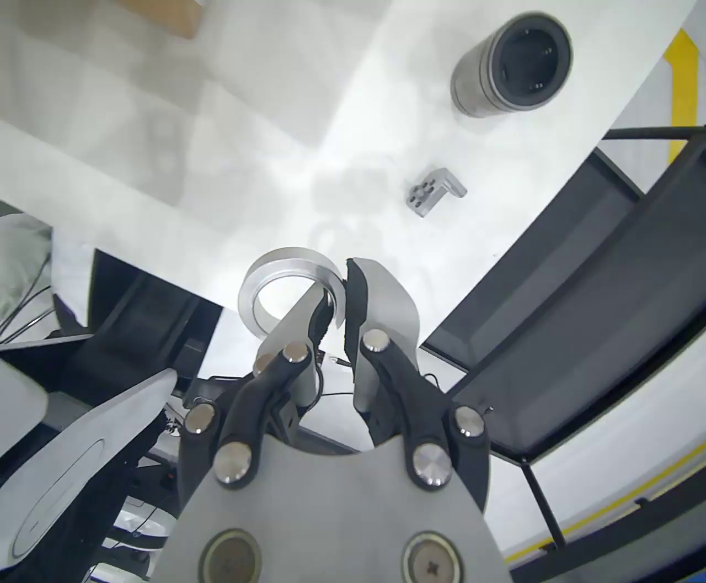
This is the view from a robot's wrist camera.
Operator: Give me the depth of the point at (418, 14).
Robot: Approximately 7.2 inches
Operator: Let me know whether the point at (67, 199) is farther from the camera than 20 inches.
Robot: No
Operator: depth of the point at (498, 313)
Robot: Approximately 34.4 inches
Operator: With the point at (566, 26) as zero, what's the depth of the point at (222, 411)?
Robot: Approximately -4.1 inches
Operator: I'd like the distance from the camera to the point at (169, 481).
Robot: Approximately 55.1 inches
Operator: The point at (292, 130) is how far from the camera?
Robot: Approximately 8.8 inches
